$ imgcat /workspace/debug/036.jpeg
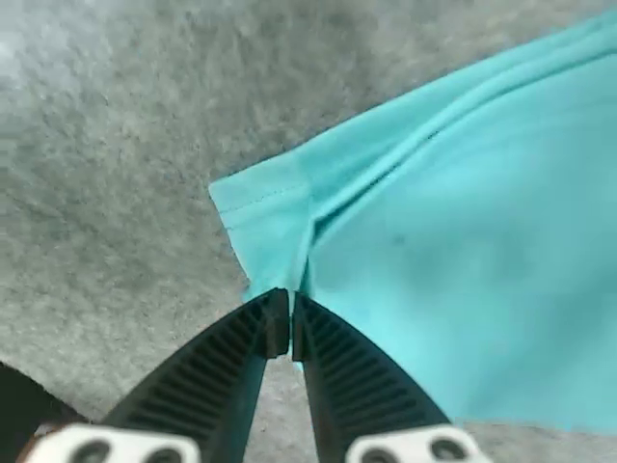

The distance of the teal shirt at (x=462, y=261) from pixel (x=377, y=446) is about 11.2cm.
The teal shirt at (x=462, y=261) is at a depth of 17.2cm.
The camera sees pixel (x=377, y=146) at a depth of 15.0cm.
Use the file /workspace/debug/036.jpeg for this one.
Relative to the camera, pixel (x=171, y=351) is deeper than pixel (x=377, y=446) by 14.4cm.
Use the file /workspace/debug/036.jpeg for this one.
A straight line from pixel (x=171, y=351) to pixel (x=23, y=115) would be 12.3cm long.
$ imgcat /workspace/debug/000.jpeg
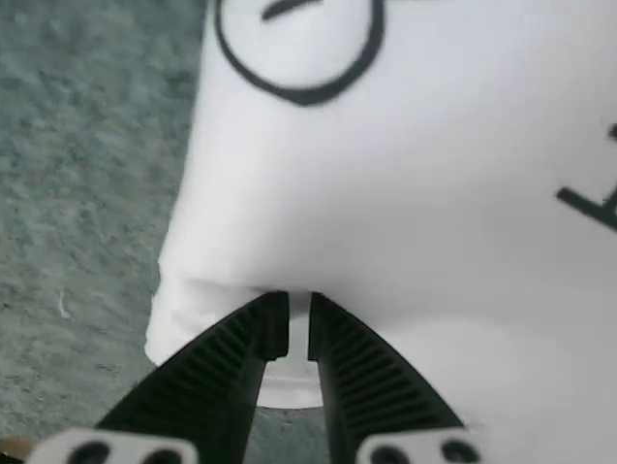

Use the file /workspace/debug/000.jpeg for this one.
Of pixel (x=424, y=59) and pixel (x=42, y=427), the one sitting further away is pixel (x=42, y=427).
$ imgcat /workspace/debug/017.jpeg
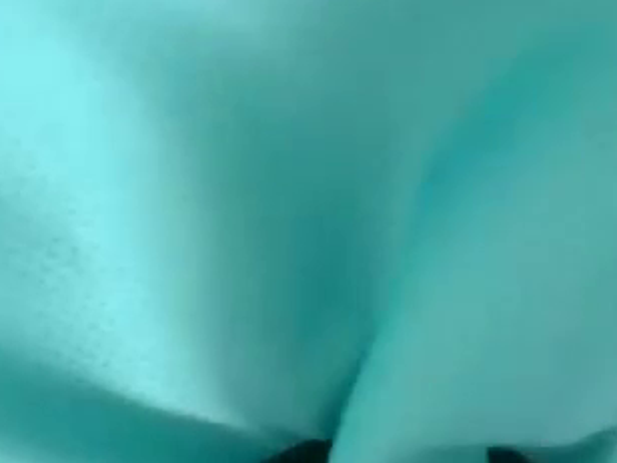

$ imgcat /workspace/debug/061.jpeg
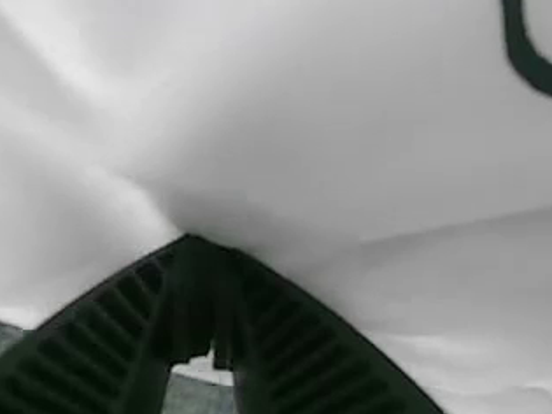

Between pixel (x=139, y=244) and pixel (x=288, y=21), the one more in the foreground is pixel (x=288, y=21).
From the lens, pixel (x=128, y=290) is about 11.3cm away.
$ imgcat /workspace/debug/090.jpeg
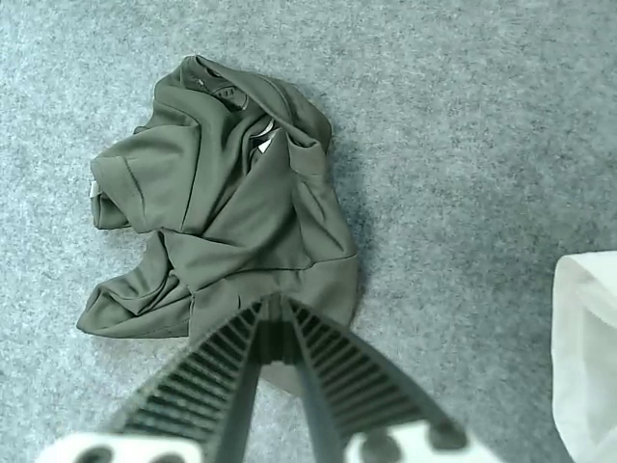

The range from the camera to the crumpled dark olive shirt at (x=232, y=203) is 28.9cm.
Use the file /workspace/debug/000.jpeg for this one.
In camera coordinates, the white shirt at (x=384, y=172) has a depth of 11.0cm.
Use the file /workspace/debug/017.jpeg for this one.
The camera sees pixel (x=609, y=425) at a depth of 11.3cm.
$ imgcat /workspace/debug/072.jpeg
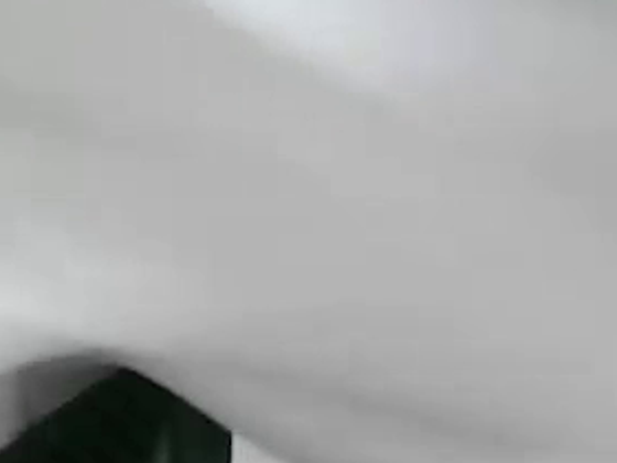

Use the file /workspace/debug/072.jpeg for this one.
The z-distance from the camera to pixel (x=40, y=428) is 10.6cm.
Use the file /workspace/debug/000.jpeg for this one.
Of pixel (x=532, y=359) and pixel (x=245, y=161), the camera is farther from pixel (x=532, y=359).
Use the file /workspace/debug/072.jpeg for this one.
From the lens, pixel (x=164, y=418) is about 11.3cm away.
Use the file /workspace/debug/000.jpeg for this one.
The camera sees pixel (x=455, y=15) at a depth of 8.9cm.
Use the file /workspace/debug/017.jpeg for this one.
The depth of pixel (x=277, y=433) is 12.7cm.
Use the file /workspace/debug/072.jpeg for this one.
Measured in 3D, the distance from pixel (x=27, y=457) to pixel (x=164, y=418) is 1.7cm.
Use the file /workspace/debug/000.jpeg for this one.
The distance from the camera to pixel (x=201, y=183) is 11.7cm.
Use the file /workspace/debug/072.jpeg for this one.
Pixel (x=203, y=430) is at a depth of 11.7cm.
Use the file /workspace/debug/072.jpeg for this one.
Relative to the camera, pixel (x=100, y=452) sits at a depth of 10.5cm.
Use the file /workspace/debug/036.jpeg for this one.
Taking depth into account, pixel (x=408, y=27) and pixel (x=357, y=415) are 11.5cm apart.
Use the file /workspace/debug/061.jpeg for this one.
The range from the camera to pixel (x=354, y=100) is 10.3cm.
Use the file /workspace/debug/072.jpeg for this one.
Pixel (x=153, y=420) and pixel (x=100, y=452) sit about 0.8cm from each other.
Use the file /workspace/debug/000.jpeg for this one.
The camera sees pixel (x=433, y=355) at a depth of 14.0cm.
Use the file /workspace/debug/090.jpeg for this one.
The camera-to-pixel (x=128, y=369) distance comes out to 31.7cm.
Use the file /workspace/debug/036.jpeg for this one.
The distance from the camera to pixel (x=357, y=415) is 8.5cm.
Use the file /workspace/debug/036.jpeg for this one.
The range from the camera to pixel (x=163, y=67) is 14.7cm.
